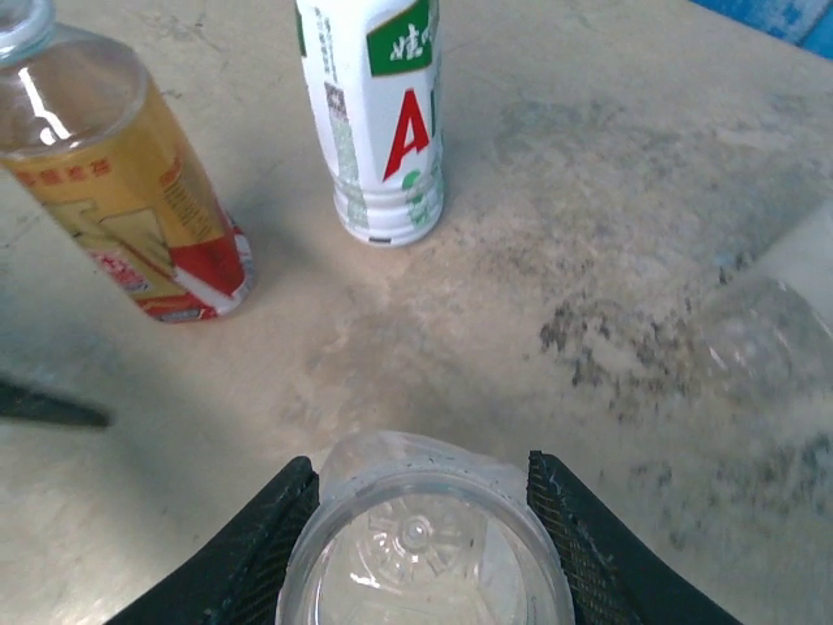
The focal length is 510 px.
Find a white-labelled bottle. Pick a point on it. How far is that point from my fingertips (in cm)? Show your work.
Where the fingertips would meet: at (424, 483), depth ≈ 9.6 cm
White-labelled bottle: at (368, 51), depth ≈ 19.3 cm
Forward = object depth - fingertip depth = 19.3 - 9.6 = 9.7 cm
Right of the fingertips ≈ -2.0 cm
Down from the fingertips ≈ -13.1 cm
Distance = √(forward² + right² + down²) = √(9.7² + (-2.0)² + (-13.1)²) = 16.4 cm
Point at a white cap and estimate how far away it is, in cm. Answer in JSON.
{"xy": [21, 22], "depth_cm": 15.7}
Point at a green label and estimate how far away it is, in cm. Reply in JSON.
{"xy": [400, 44], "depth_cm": 19.5}
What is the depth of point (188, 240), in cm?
23.5
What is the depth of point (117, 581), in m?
0.241
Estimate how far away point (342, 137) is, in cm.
23.5
